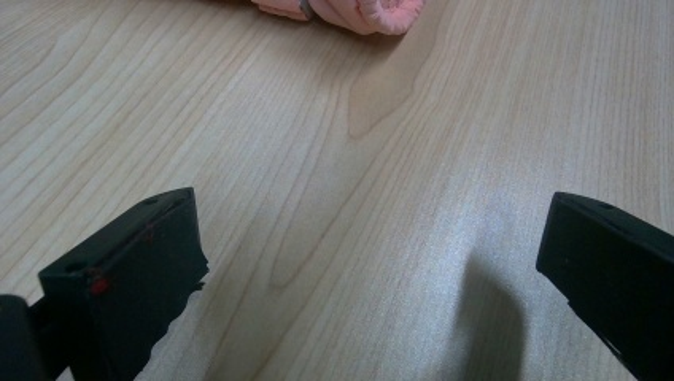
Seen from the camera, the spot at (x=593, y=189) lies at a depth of 12.0 cm.
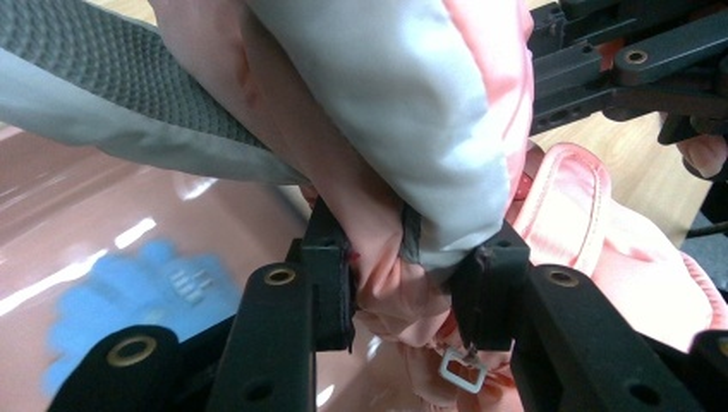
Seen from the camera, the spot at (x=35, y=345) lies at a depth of 20.5 cm.
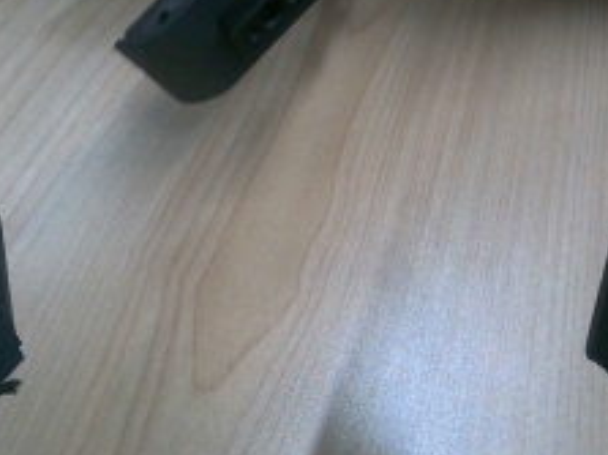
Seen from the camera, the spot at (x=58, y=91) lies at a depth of 16.0 cm.
